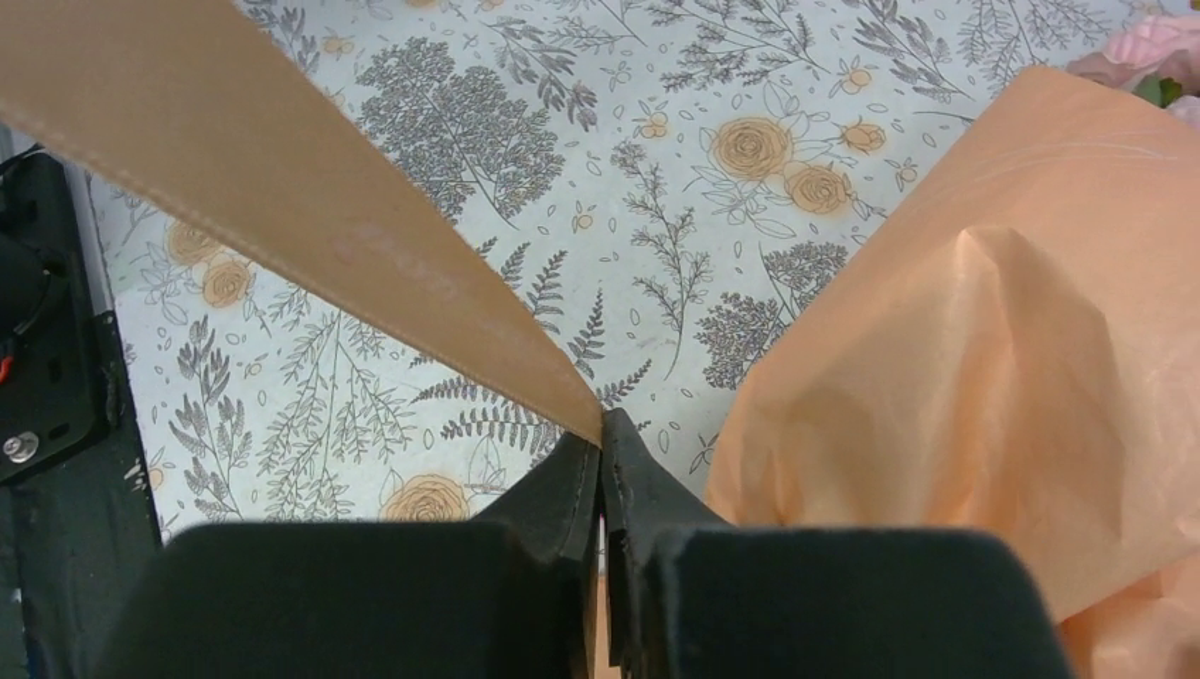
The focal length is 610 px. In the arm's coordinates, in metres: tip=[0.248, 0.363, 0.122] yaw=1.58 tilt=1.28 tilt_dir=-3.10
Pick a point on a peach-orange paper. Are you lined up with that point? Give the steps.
Peach-orange paper: pixel (972, 395)
Where the gripper would land, going straight down: (602, 421)
Error right in the image ≈ 0.099 m
Error up in the image ≈ 0.011 m
Image right, in the arm's axes = (cos(yaw), sin(yaw)) = (cos(1.58), sin(1.58)) = (-0.009, 1.000)
Image up, in the arm's axes = (-sin(yaw), cos(yaw)) = (-1.000, -0.009)
Move = error right × image right + error up × image up = 0.099 × (-0.009, 1.000) + 0.011 × (-1.000, -0.009) = (-0.012, 0.099) m
Goal = tip + move = (0.248, 0.363) + (-0.012, 0.099) = (0.236, 0.462) m
Length of the move = √((-0.012)² + 0.099²) = 0.100 m
Lined up (within 0.02 m)? 0.100 ≥ 0.02, so no
